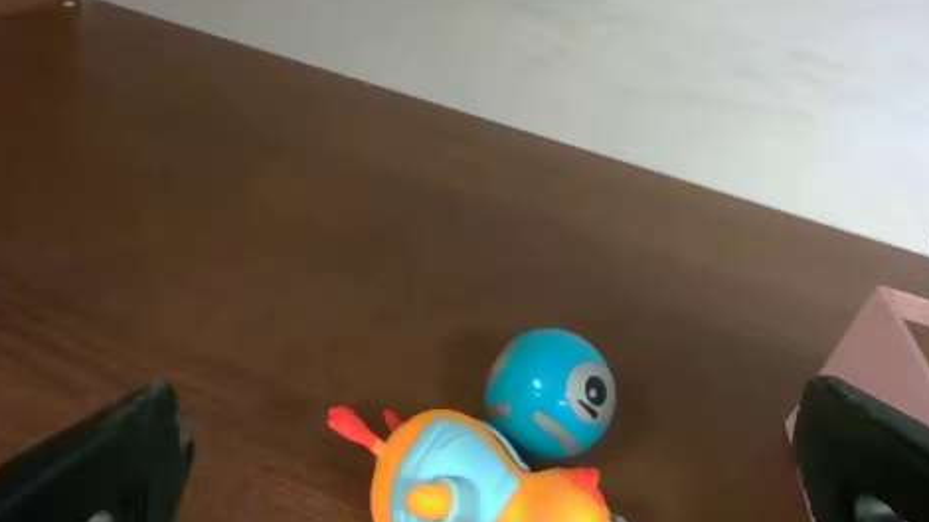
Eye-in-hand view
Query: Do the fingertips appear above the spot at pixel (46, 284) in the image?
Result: Nope.
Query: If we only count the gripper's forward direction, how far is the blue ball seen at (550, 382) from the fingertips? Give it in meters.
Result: 0.137
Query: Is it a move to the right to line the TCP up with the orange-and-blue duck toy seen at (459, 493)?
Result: Nope.
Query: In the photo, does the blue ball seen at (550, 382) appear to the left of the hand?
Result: Nope.
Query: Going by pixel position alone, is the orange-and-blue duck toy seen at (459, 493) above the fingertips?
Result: Nope.
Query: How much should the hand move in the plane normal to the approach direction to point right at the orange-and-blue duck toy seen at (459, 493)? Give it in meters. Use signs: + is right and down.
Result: [-0.013, 0.120]
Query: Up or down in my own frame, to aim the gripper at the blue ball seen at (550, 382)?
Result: down
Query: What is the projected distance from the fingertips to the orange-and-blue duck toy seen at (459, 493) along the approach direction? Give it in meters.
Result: 0.081
